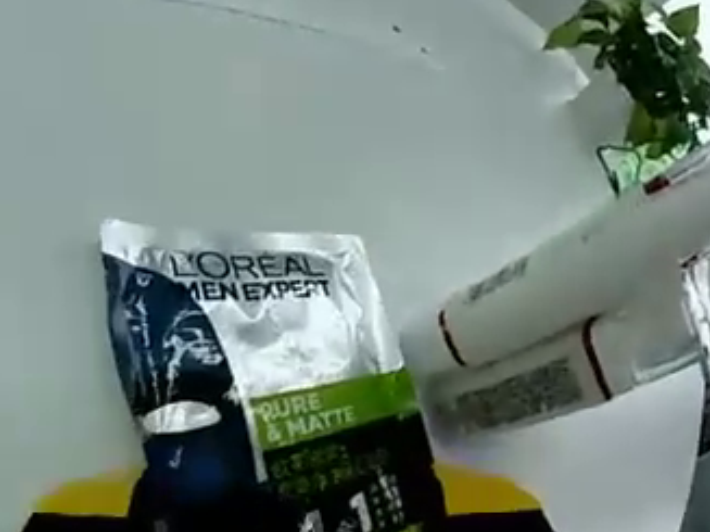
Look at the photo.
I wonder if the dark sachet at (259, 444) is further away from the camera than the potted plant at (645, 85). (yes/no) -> no
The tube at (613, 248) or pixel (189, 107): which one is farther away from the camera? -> pixel (189, 107)
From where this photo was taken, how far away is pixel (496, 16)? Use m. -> 0.827 metres
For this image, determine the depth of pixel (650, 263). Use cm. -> 11.6 centimetres
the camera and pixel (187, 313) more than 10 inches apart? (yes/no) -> no
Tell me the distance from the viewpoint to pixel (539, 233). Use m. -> 0.373 metres
